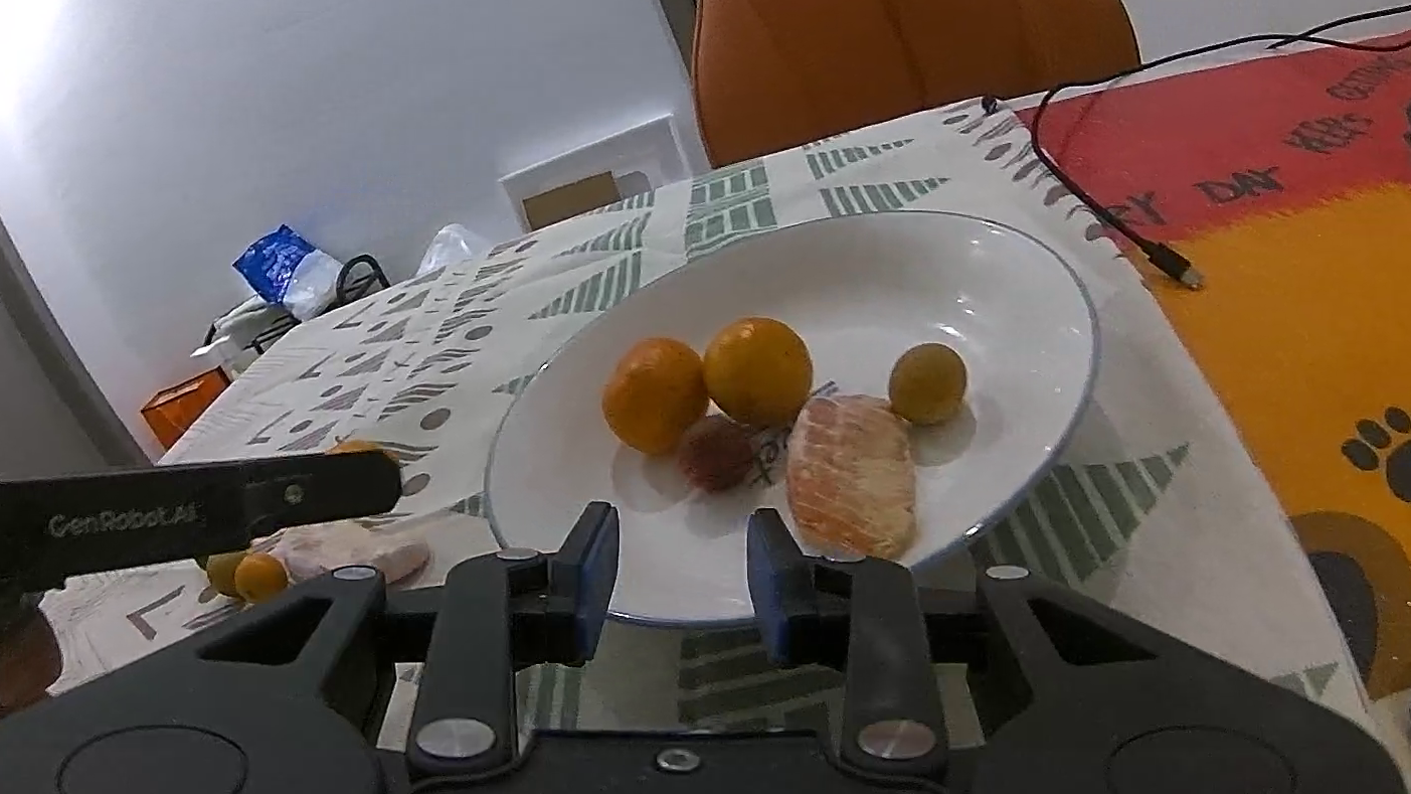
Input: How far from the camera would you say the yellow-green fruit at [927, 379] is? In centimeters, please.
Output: Maybe 23.0 cm.
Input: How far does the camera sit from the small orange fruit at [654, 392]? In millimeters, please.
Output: 266 mm from the camera.
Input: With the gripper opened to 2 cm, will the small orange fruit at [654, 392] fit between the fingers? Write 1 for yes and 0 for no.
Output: 0
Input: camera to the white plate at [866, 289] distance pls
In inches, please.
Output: Maybe 11.9 in.
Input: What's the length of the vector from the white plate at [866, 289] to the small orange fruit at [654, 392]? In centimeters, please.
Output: Roughly 10.1 cm in a straight line.
